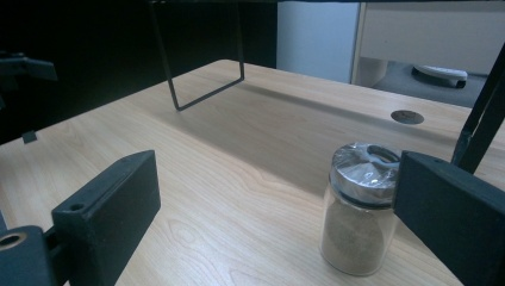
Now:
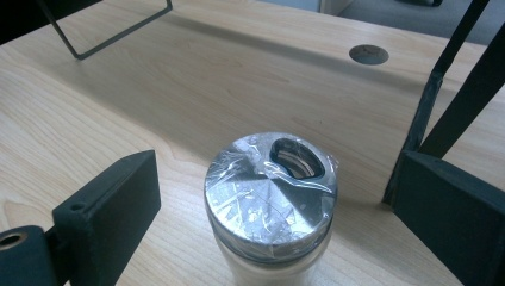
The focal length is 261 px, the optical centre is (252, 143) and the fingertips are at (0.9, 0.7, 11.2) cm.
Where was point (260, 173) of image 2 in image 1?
[364, 159]
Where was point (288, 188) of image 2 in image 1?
[380, 167]
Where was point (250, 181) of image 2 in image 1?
[358, 164]
